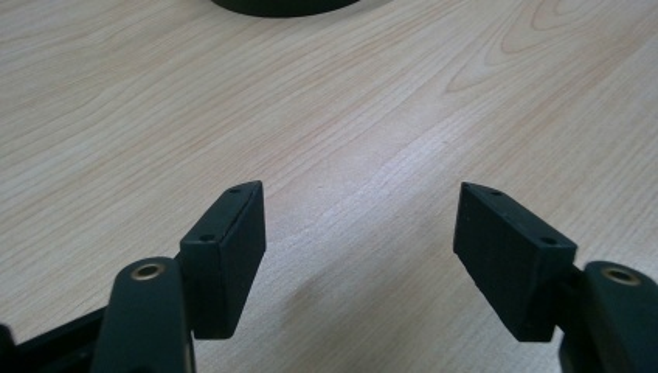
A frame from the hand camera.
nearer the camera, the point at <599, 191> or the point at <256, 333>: point at <256, 333>
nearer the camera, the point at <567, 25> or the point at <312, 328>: point at <312, 328>
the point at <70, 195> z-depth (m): 0.150
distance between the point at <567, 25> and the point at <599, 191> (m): 0.114
